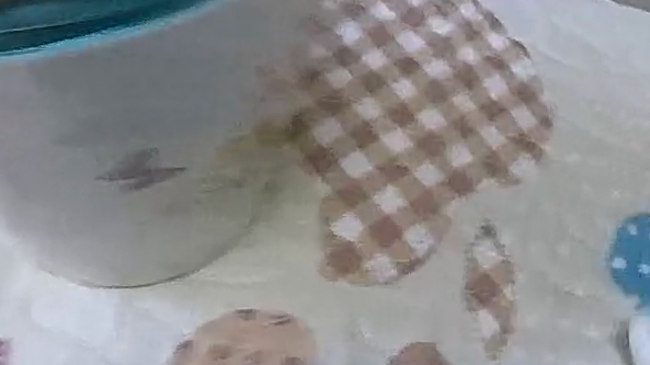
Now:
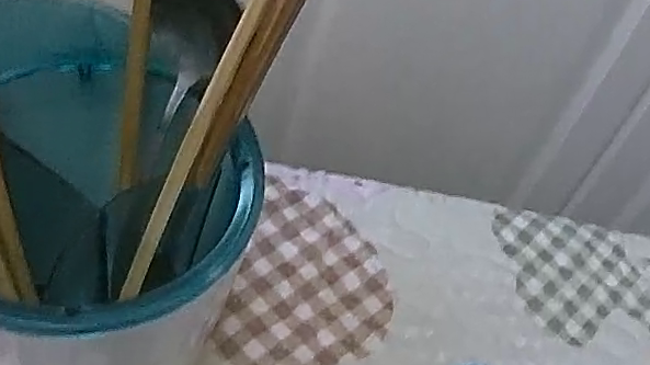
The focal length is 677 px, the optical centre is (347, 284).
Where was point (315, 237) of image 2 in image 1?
[447, 28]
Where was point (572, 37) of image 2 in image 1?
out of view
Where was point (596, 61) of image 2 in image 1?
out of view
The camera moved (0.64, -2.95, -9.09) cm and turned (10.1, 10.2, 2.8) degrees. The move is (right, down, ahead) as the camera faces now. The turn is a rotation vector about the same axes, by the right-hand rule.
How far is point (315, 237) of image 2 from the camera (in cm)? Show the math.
Same point in image 1: (447, 28)
Lens distortion: too large to triangulate
Depth ≈ 35.3 cm
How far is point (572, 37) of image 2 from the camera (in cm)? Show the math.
Same point in image 1: out of view, so can't triangulate
Depth ≈ 61.8 cm
